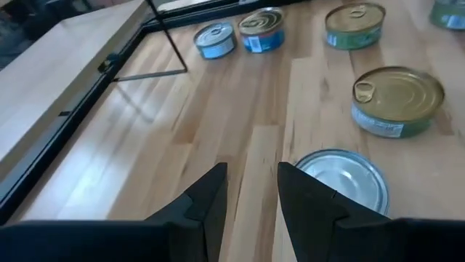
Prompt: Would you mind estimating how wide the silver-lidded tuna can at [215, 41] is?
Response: 74 millimeters

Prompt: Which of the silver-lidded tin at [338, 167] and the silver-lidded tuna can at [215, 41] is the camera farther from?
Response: The silver-lidded tuna can

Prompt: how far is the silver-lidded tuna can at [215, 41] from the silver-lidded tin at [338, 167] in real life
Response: 334 millimeters

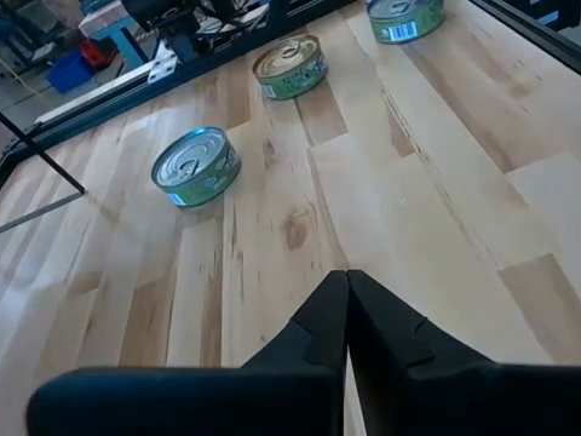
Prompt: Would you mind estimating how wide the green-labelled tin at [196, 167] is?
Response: 77 millimeters

